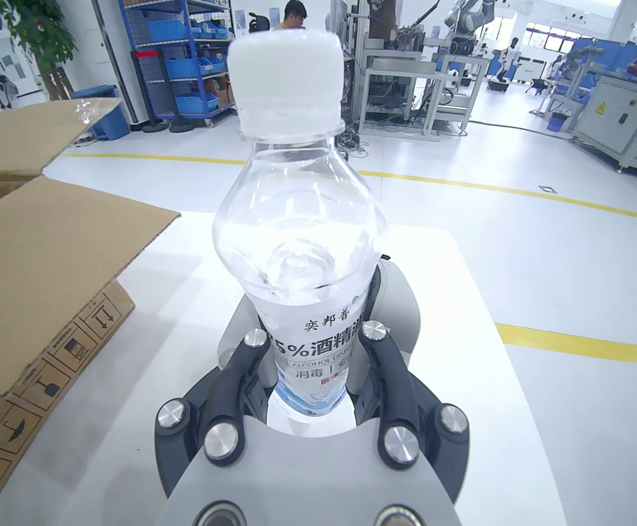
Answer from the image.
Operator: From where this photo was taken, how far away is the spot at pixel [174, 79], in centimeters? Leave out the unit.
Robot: 277
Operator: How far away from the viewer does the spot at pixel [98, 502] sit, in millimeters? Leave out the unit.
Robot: 167
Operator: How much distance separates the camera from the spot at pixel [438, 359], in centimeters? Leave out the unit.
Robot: 24
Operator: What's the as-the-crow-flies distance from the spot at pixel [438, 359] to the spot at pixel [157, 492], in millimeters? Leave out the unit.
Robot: 262
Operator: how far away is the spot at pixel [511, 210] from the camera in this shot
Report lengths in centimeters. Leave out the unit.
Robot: 163
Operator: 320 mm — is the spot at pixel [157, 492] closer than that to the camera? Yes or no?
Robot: Yes
